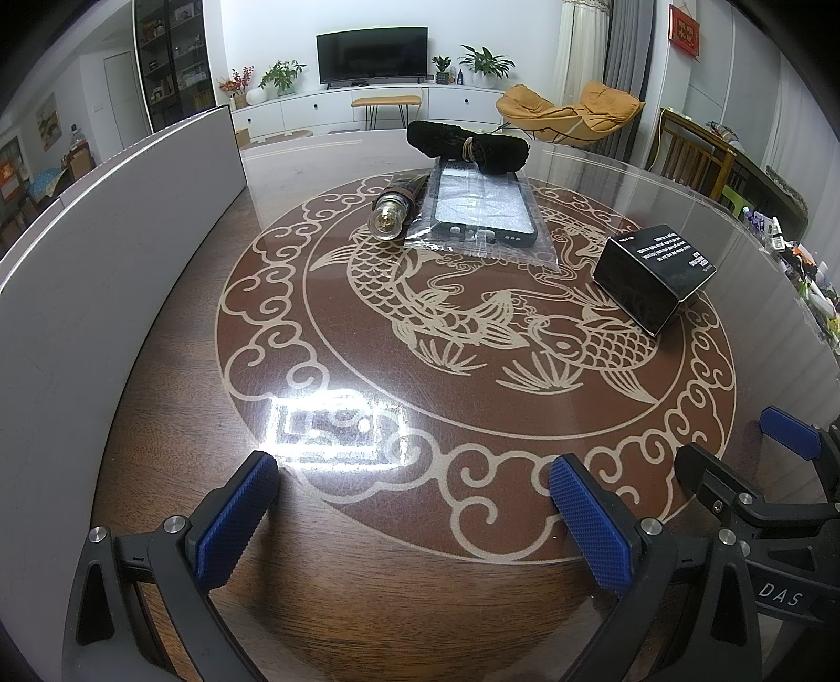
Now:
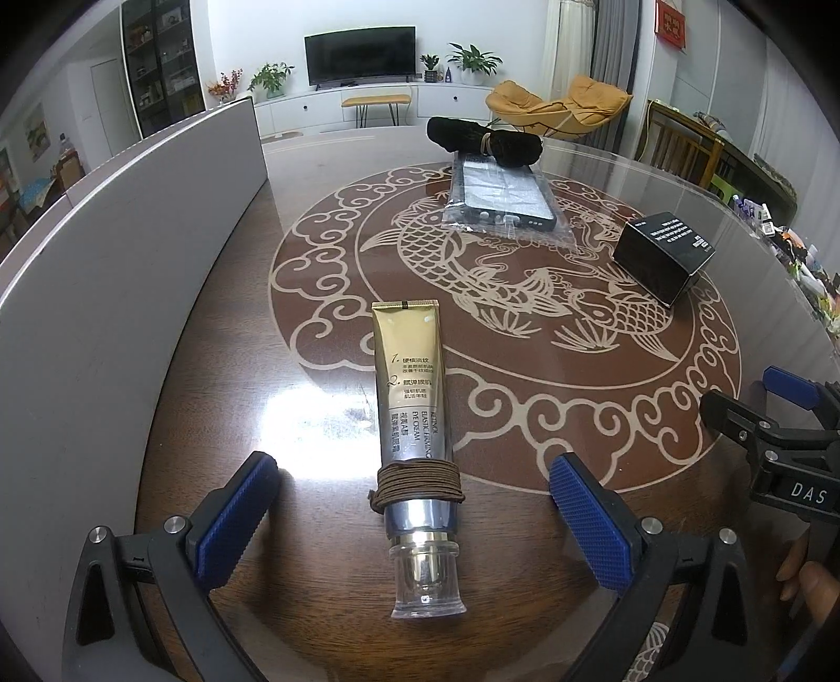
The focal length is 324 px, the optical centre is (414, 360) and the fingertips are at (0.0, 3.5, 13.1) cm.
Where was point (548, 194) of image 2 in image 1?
[531, 205]
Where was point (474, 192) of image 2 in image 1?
[448, 203]
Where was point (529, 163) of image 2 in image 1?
[514, 170]
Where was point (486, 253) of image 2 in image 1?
[443, 273]
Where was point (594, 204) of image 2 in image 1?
[584, 215]
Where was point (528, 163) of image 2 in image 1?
[513, 170]
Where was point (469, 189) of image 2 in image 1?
[443, 200]
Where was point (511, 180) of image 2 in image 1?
[491, 189]
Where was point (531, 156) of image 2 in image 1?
[515, 162]
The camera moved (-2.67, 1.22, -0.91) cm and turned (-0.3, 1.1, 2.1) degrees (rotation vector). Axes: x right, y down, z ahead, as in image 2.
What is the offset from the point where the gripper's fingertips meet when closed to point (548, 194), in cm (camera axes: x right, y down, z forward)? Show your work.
In image 1: (531, 205)
Lens distortion: too large to triangulate
Depth by eye ≈ 18.3 cm
Right of the camera ≈ 9.0 cm
Down from the camera ≈ -11.1 cm
From the fingertips = (right, down, depth) − fingertips = (9.0, -11.1, 18.3) − (0.0, 3.5, 13.1) = (9.0, -14.6, 5.2) cm
Between the fingers? no
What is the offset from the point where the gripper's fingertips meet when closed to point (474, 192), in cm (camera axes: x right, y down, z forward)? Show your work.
In image 1: (448, 203)
Lens distortion: too large to triangulate
Depth by eye ≈ 17.4 cm
Right of the camera ≈ 3.6 cm
Down from the camera ≈ -10.1 cm
From the fingertips = (right, down, depth) − fingertips = (3.6, -10.1, 17.4) − (0.0, 3.5, 13.1) = (3.6, -13.6, 4.3) cm
Between the fingers? no
